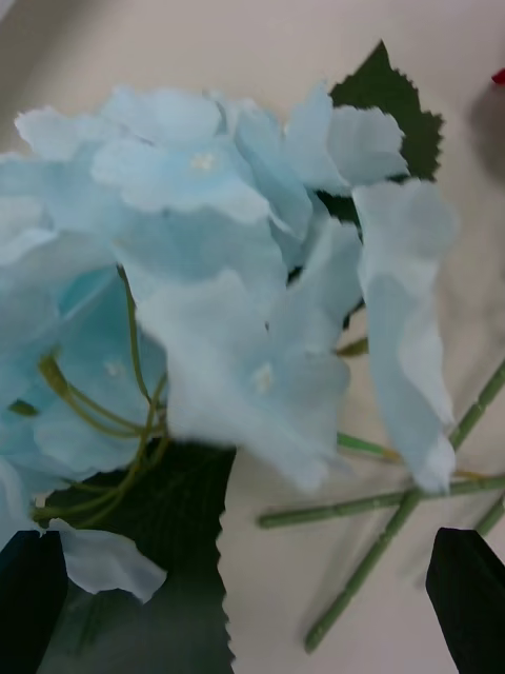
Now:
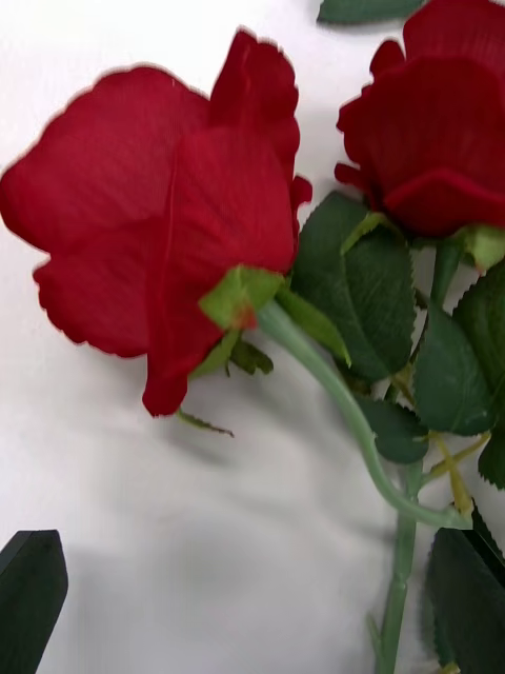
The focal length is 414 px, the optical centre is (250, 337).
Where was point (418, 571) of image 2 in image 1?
out of view
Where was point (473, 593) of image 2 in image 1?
on the gripper
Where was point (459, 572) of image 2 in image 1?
on the gripper
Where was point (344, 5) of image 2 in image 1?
out of view
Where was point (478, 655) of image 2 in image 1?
on the gripper
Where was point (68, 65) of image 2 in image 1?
out of view
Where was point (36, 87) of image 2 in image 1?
out of view
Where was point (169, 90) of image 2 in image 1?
out of view
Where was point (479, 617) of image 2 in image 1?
on the gripper
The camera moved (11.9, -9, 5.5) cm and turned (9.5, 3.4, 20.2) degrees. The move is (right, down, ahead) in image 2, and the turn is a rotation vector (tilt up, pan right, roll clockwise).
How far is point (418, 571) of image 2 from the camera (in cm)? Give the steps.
Same point in image 1: out of view, so can't triangulate
Estimated depth ≈ 14.9 cm
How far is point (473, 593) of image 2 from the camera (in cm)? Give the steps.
Same point in image 1: it moves with the camera, so can't triangulate
Estimated depth ≈ 8.4 cm
